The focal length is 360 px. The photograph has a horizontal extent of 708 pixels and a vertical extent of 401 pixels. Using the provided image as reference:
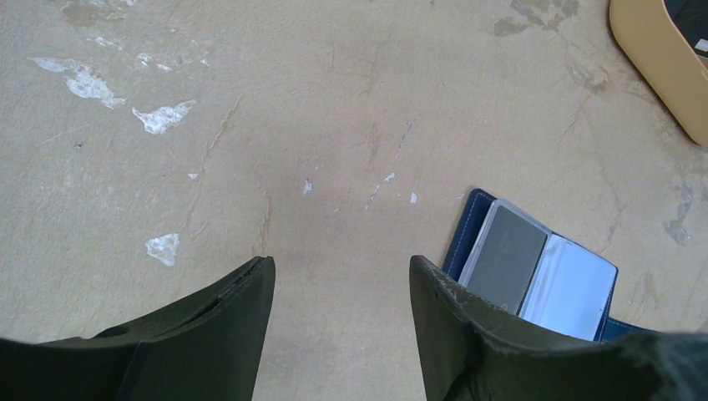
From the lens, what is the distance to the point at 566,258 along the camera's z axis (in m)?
0.267

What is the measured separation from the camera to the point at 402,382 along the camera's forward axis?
0.235 m

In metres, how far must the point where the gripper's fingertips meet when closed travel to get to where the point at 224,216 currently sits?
0.088

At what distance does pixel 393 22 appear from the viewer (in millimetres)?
237

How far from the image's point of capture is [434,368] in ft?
0.332

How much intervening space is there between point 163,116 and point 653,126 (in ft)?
1.279

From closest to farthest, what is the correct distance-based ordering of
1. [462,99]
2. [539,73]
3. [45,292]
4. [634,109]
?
[45,292]
[462,99]
[539,73]
[634,109]

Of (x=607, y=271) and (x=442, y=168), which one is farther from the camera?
(x=607, y=271)

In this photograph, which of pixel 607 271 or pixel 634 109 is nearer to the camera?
pixel 607 271

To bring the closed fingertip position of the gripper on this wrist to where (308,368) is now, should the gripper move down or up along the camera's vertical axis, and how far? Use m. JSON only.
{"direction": "down", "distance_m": 0.073}

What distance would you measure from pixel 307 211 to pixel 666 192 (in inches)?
12.89

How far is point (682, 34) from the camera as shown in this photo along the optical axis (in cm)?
27.6

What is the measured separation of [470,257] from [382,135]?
99mm

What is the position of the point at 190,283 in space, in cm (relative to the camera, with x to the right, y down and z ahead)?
(-9.2, 4.3, 19.5)

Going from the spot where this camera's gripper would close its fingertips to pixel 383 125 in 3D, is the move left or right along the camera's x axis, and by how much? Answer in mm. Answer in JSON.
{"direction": "right", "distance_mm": 23}

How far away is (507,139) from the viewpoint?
0.869 feet

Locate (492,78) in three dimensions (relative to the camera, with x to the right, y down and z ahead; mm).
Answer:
(97, -92, 262)

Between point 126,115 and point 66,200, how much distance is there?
5.1cm

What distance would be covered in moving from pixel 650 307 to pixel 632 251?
0.181ft

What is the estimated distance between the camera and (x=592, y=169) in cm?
29.2

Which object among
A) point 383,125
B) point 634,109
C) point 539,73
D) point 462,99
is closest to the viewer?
point 383,125

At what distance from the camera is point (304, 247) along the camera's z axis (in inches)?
8.46

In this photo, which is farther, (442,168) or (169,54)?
(442,168)

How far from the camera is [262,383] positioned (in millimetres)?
206

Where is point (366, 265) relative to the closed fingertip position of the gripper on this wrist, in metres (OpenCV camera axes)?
(0.012, 0.014, 0.079)

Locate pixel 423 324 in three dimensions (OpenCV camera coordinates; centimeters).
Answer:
(2.1, 3.9, 11.7)

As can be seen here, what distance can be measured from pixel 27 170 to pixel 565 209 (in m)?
0.343
